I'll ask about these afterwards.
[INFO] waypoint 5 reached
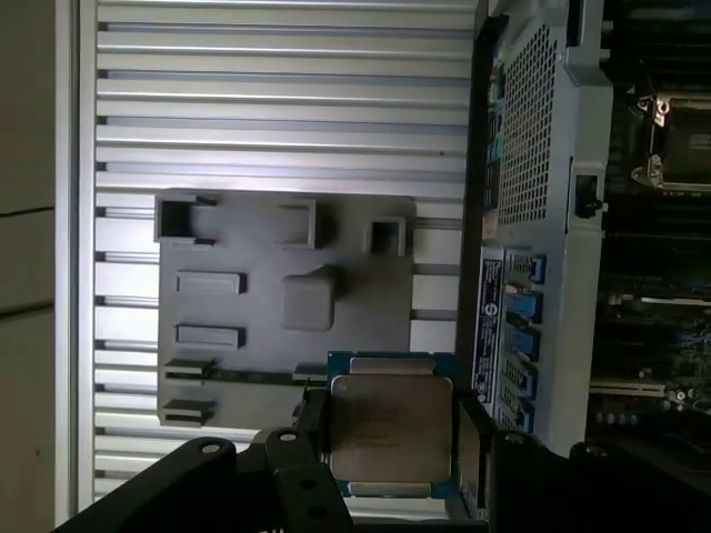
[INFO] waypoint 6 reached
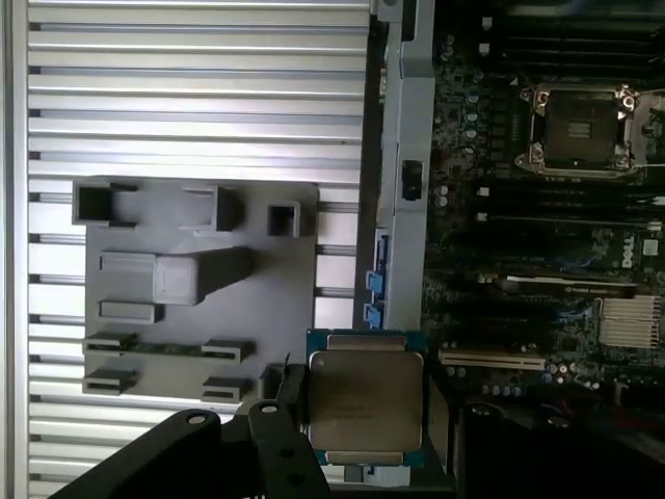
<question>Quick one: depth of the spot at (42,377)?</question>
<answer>404 mm.</answer>
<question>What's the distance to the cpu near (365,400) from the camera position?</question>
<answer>154 mm.</answer>
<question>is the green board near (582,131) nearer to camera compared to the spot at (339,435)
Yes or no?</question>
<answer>No.</answer>
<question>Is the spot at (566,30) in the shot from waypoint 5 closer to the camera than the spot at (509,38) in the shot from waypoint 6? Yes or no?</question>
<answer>Yes.</answer>
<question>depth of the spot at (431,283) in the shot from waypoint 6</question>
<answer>356 mm.</answer>
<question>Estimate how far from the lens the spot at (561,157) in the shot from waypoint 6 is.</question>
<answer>343 mm.</answer>
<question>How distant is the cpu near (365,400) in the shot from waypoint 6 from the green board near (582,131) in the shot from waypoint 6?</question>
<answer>314 mm.</answer>
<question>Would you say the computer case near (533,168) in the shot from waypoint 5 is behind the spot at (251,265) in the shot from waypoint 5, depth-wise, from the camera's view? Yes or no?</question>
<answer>No.</answer>
